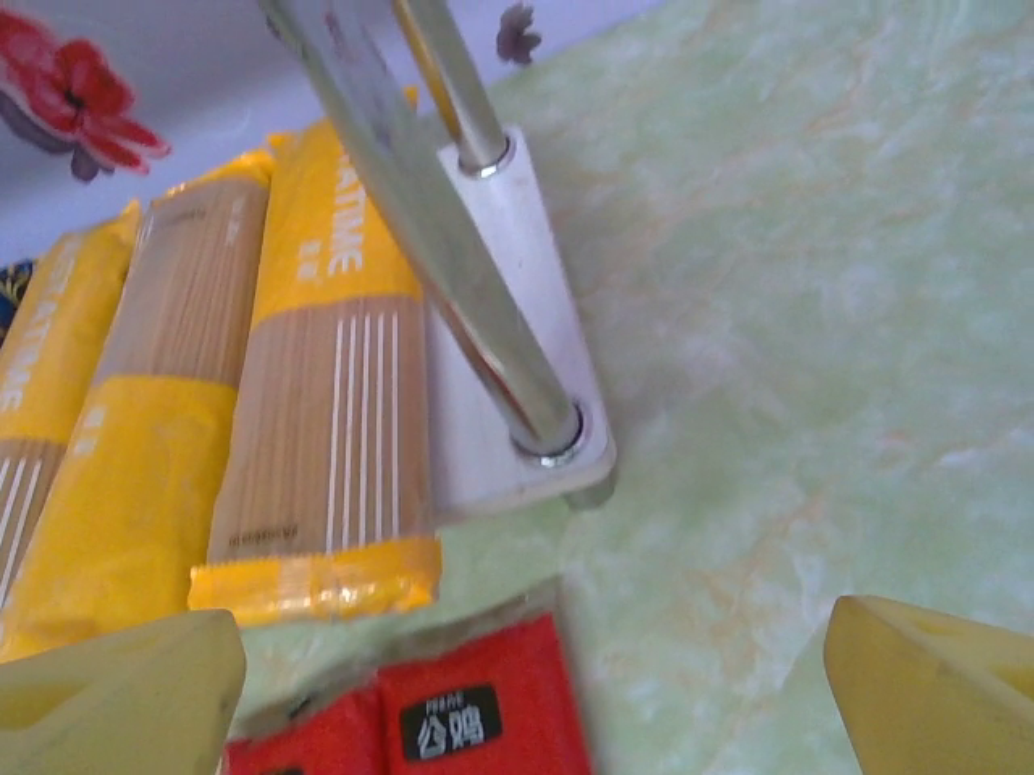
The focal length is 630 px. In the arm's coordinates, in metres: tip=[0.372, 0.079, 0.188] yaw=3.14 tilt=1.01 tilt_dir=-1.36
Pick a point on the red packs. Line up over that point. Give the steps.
Red packs: at (438, 728)
Going straight down, the gripper lands at: (683, 712)
Gap right in the picture: about -0.086 m
Gap up in the picture: about -0.004 m
Picture right, in the arm's axes = (cos(yaw), sin(yaw)) = (cos(3.14), sin(3.14)) = (-1.000, 0.002)
Picture up, in the arm's axes = (-sin(yaw), cos(yaw)) = (-0.002, -1.000)
Move = gap right * picture right + gap up * picture up = -0.086 * (-1.000, 0.002) + (-0.004) * (-0.002, -1.000) = (0.086, 0.004) m
New position = tip + move = (0.372, 0.079) + (0.086, 0.004) = (0.458, 0.083) m
Length of the move = sqrt(0.086^2 + 0.004^2) = 0.086 m
Lined up already (within 0.02 m)? 0.086 >= 0.02, so no
